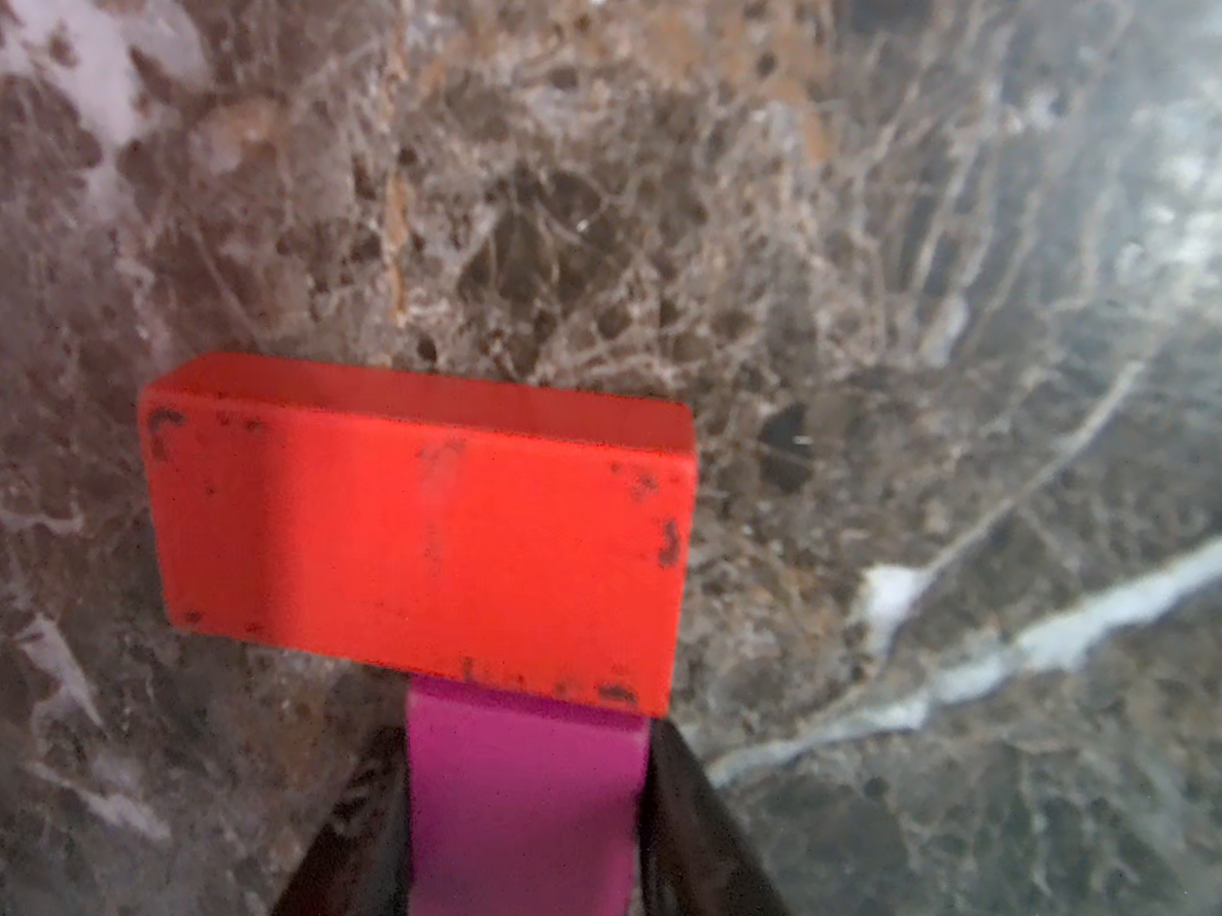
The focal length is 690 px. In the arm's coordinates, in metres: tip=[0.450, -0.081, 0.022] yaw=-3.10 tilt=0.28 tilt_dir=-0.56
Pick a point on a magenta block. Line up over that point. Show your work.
Magenta block: at (522, 849)
Spot straight below the gripper: (525, 758)
Gap right in the image ≈ 0.002 m
Gap up in the image ≈ -0.002 m
Image right, in the arm's axes = (cos(yaw), sin(yaw)) = (cos(-3.10), sin(-3.10)) = (-0.999, -0.042)
Image up, in the arm's axes = (-sin(yaw), cos(yaw)) = (0.042, -0.999)
Move = gap right * image right + gap up * image up = 0.002 * (-0.999, -0.042) + (-0.002) * (0.042, -0.999) = (-0.002, 0.002) m
New position = tip + move = (0.450, -0.081) + (-0.002, 0.002) = (0.448, -0.079) m
Distance to move = sqrt((-0.002)^2 + 0.002^2) = 0.003 m
Lined up to begin with (within 0.02 m)? 0.003 < 0.02, so yes
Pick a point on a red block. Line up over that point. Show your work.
Red block: at (418, 526)
Spot straight below the gripper: (525, 758)
Gap right in the image ≈ -0.009 m
Gap up in the image ≈ 0.038 m
Image right, in the arm's axes = (cos(yaw), sin(yaw)) = (cos(-3.10), sin(-3.10)) = (-0.999, -0.042)
Image up, in the arm's axes = (-sin(yaw), cos(yaw)) = (0.042, -0.999)
Move = gap right * image right + gap up * image up = -0.009 * (-0.999, -0.042) + 0.038 * (0.042, -0.999) = (0.011, -0.038) m
New position = tip + move = (0.450, -0.081) + (0.011, -0.038) = (0.461, -0.119) m
Distance to move = sqrt(0.011^2 + (-0.038)^2) = 0.040 m
Lined up to begin with (within 0.02 m)? 0.040 >= 0.02, so no
